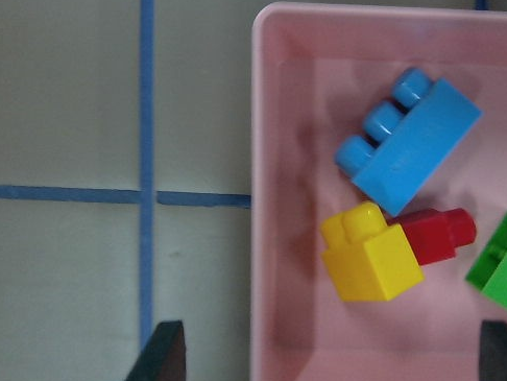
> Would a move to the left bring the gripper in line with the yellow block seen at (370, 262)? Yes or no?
no
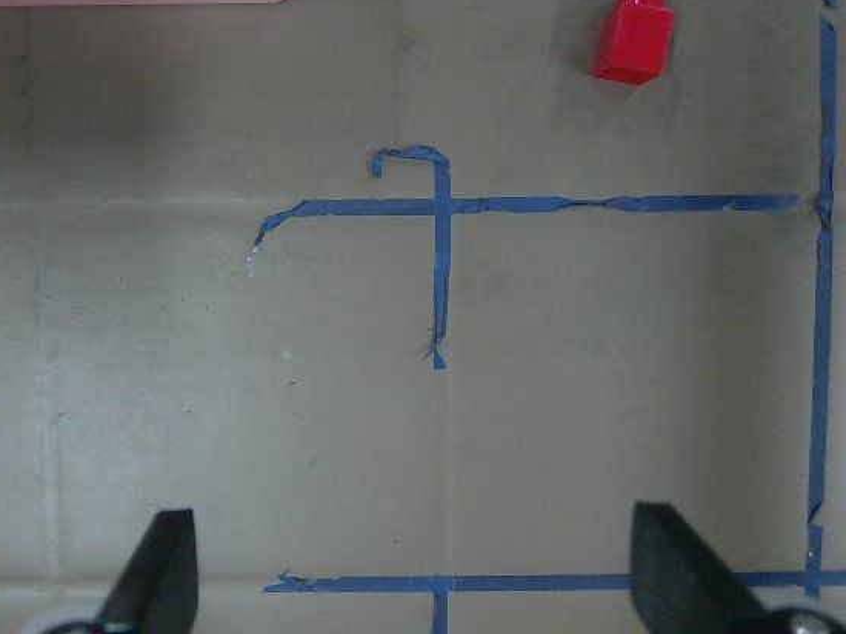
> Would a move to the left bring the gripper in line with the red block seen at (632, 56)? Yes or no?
no
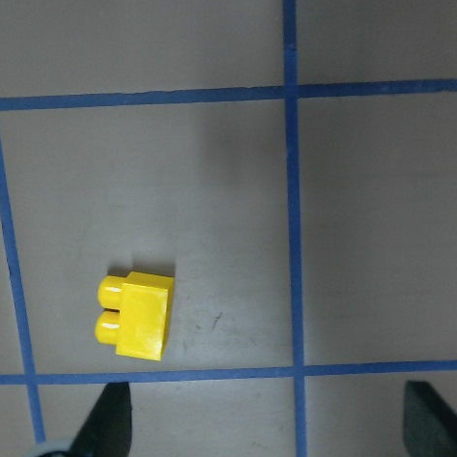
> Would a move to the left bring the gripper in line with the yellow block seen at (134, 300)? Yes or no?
yes
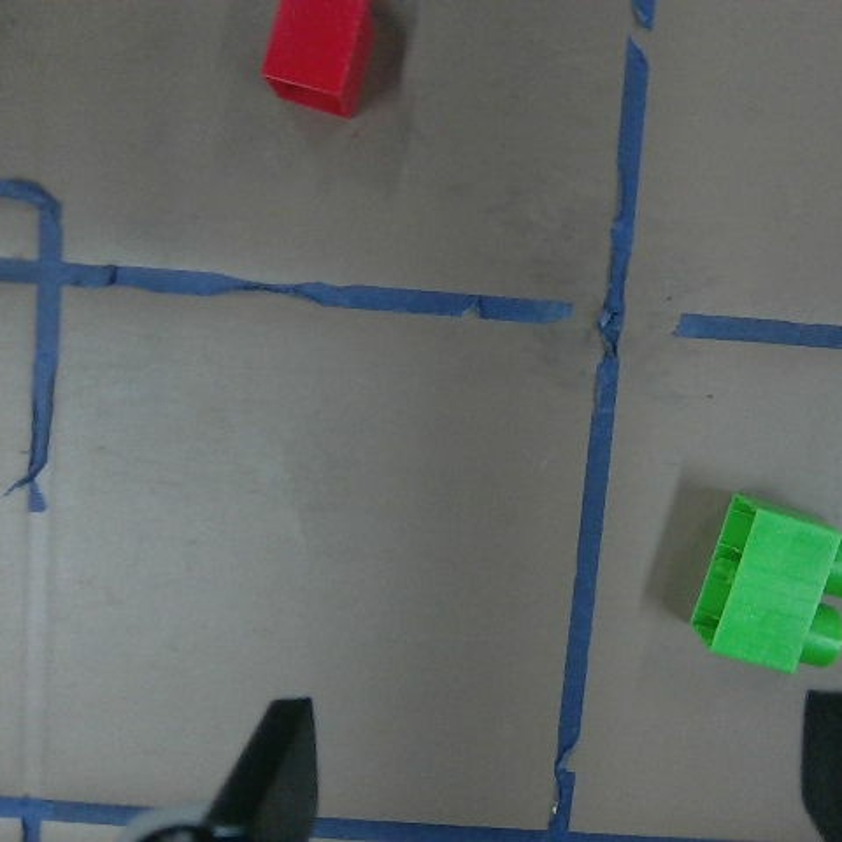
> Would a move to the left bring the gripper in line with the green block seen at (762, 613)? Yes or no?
no
